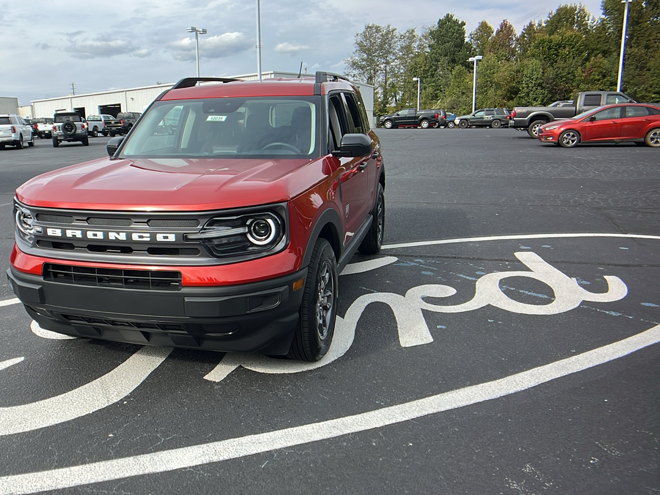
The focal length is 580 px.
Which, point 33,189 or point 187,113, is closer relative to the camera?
point 33,189

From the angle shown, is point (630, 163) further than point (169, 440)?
Yes

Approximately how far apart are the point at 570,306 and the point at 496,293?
0.60 meters

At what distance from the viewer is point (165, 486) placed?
8.20ft

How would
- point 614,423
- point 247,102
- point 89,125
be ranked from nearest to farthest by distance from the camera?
point 614,423
point 247,102
point 89,125

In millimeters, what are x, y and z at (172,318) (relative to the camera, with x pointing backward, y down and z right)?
(-2984, 375, -830)

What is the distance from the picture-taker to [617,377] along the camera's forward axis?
361cm

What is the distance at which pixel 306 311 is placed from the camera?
3.41 m

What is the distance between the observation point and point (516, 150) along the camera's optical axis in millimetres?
20957

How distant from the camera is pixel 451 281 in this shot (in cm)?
553

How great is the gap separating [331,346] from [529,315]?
5.65ft

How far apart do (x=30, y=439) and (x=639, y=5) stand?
313 feet

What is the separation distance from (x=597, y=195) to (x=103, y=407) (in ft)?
33.0

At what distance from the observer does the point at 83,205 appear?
10.0 feet

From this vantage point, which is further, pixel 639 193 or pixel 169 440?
pixel 639 193

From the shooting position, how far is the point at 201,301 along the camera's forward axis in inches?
116

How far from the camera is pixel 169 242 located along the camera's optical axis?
2976 millimetres

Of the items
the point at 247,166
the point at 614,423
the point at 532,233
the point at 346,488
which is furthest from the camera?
the point at 532,233

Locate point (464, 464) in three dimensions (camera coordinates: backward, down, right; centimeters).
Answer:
(-270, 100, 62)

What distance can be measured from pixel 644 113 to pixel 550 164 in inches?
297

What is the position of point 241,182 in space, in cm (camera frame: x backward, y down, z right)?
(-323, -37, -50)

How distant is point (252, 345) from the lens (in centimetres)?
320

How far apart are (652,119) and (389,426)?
21602 mm
